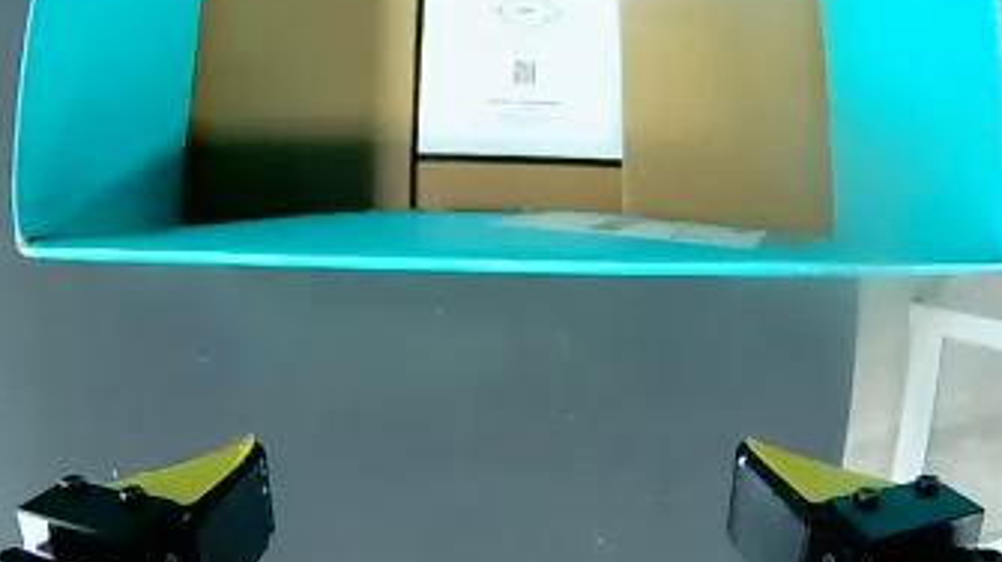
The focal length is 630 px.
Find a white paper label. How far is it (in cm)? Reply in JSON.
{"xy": [518, 19], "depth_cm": 34.8}
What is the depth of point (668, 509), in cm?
35.4
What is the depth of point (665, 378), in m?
0.35
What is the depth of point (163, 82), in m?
0.30
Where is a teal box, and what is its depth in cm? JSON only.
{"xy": [115, 34], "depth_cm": 25.2}
